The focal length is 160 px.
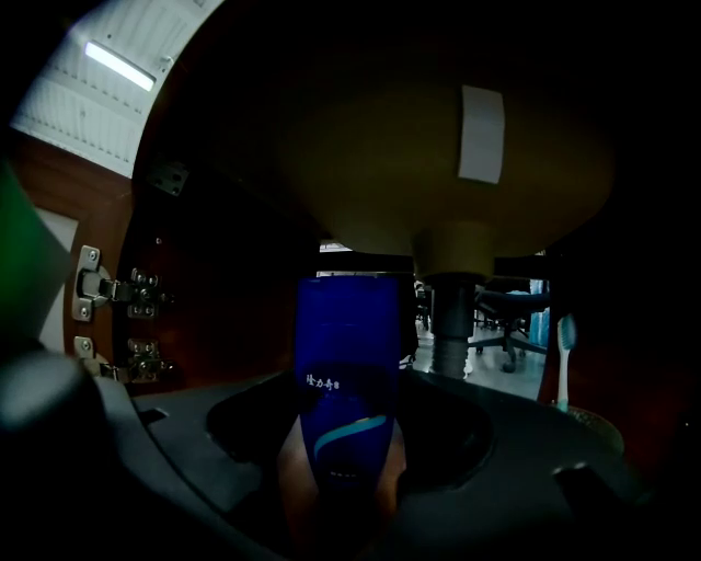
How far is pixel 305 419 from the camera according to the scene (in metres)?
0.071

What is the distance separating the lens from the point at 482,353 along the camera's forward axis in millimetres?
1060

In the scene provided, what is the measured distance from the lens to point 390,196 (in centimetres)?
11.2

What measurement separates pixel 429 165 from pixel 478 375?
1.047 metres

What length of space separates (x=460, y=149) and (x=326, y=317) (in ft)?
0.365

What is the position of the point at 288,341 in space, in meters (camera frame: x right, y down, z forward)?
(-0.134, 0.121, 0.338)

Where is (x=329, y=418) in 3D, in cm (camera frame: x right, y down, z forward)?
(-1.0, 6.5, 6.8)

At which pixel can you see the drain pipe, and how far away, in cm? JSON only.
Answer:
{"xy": [457, 301], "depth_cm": 12.1}

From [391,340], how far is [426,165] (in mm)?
100

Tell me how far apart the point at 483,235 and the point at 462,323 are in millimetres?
72

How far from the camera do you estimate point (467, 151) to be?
0.063 m

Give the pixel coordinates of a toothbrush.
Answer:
(564,357)

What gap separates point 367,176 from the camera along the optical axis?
0.337 ft

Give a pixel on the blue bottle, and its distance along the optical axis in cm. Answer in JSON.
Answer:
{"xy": [347, 362], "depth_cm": 6.7}

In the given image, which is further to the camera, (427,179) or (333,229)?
(333,229)

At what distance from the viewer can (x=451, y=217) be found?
10.9 centimetres

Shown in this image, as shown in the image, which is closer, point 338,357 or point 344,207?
point 338,357

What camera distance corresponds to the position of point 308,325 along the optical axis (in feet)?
0.240

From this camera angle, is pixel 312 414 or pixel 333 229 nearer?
pixel 312 414

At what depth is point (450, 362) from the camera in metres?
0.119
